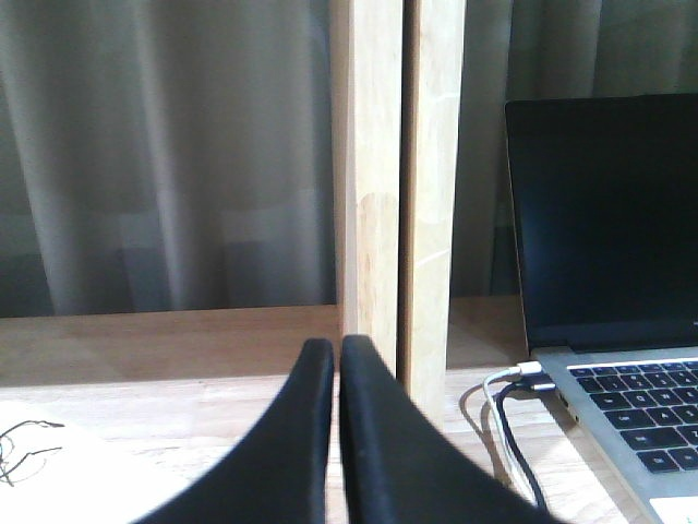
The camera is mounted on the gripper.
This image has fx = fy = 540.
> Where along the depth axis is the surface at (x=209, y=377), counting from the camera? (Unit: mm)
450
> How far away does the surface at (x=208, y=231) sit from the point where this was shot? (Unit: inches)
23.9
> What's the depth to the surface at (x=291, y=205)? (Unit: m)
0.604
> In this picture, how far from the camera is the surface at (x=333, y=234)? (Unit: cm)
61.1
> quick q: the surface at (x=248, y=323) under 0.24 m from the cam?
no
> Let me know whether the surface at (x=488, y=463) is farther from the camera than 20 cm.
yes
